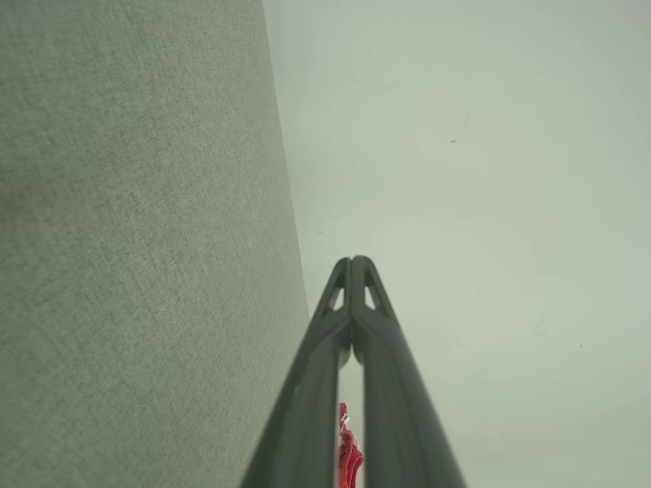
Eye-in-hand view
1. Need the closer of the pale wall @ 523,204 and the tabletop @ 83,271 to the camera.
The tabletop.
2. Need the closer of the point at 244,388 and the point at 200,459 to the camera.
The point at 200,459.
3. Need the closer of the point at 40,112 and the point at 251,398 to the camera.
The point at 40,112.
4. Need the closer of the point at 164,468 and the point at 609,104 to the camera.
The point at 164,468.
